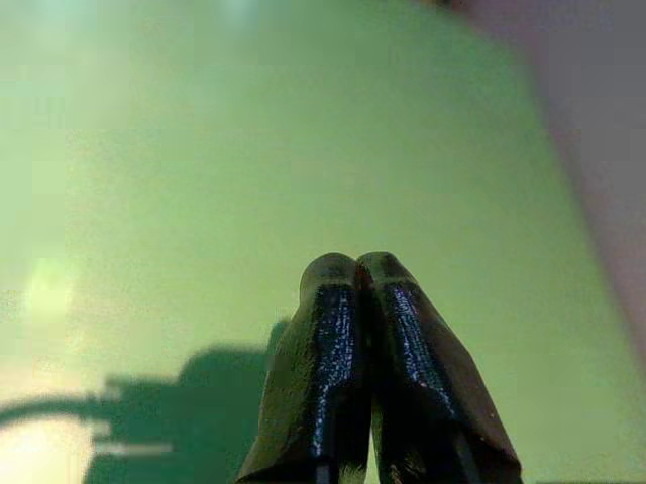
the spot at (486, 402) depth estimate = 6 cm
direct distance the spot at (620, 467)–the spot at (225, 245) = 22 cm
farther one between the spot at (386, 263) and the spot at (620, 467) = The spot at (620, 467)
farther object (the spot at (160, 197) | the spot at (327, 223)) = The spot at (327, 223)
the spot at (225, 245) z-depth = 17 cm
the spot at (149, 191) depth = 17 cm
